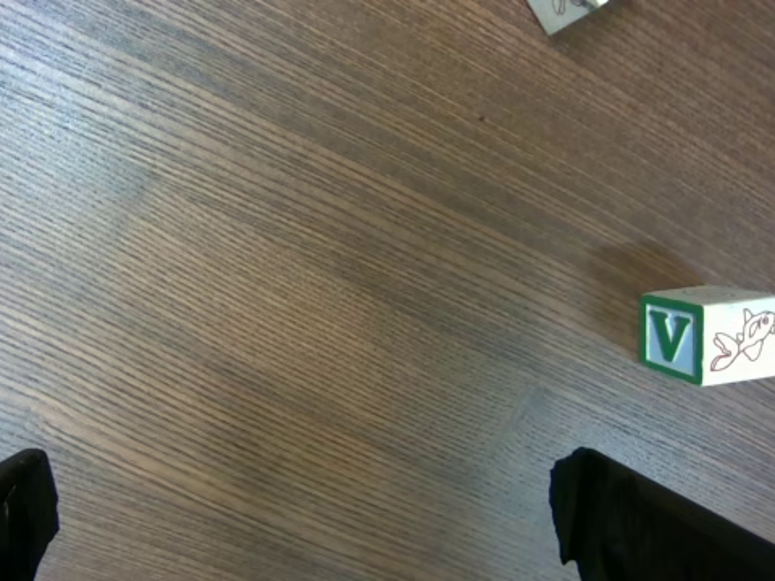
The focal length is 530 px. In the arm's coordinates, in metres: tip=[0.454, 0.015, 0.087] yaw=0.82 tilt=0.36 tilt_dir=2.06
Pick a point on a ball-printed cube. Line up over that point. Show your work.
Ball-printed cube: pixel (711, 325)
Going straight down, the gripper lands at: (279, 352)
Gap right in the picture ≈ 0.146 m
Gap up in the picture ≈ 0.013 m
Picture right, in the arm's axes = (cos(yaw), sin(yaw)) = (cos(0.82), sin(0.82)) = (0.682, 0.731)
Picture up, in the arm's axes = (-sin(yaw), cos(yaw)) = (-0.731, 0.682)
Move = gap right × picture right + gap up × picture up = 0.146 × (0.682, 0.731) + 0.013 × (-0.731, 0.682) = (0.090, 0.116) m
Goal = tip + move = (0.454, 0.015) + (0.090, 0.116) = (0.544, 0.131) m
Length of the move = √(0.090² + 0.116²) = 0.147 m
Lined up before the move (within 0.02 m)? 0.147 ≥ 0.02, so no
